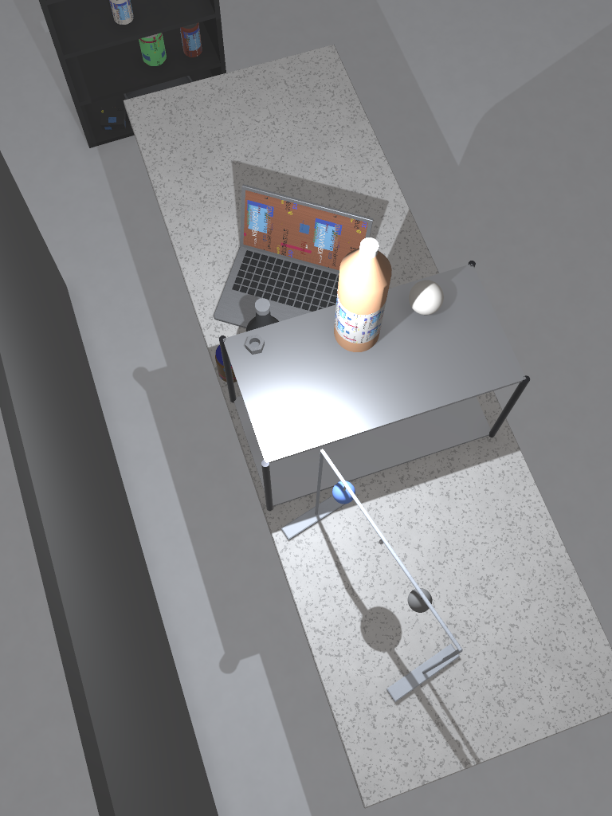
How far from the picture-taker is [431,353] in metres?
1.69

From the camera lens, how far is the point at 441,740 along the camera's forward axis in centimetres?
173.1

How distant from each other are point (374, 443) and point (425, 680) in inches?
20.02

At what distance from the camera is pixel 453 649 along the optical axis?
178.2 cm

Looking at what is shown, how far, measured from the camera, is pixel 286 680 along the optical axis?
2.54m

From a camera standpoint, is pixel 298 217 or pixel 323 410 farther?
pixel 298 217

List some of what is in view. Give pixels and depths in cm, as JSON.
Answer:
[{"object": "laptop", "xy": [288, 256], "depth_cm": 209.7}, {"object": "nut", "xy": [255, 339], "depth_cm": 168.0}]

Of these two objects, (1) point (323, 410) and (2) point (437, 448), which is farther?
(2) point (437, 448)

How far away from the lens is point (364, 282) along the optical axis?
4.772 ft

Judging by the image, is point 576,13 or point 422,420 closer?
point 422,420

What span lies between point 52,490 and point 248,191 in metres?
0.85

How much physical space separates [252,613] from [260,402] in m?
1.14

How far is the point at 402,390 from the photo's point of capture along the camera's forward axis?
5.440 ft

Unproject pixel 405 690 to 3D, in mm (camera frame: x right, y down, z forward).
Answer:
(197, 561, 1753)

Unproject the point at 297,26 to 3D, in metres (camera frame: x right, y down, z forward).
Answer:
(-0.032, -1.475, 3.415)

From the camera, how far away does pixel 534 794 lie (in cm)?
243.6

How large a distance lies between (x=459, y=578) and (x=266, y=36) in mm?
2412

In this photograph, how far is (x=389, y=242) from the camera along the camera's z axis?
84.22 inches
